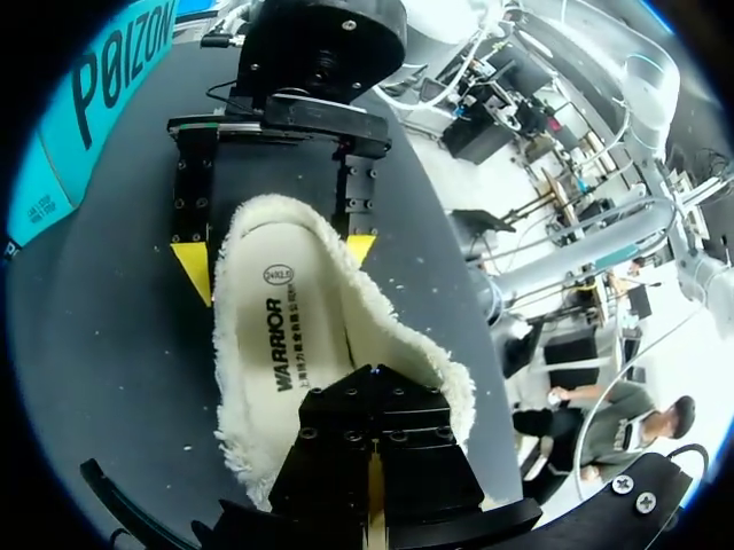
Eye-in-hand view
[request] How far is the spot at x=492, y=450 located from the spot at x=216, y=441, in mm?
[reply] 276
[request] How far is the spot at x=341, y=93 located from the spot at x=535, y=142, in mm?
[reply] 4149
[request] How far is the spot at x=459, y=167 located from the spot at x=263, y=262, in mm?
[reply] 2255
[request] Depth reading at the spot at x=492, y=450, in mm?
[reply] 207
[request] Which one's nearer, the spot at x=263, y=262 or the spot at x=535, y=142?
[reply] spot at x=263, y=262
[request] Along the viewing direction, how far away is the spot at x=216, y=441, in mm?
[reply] 101
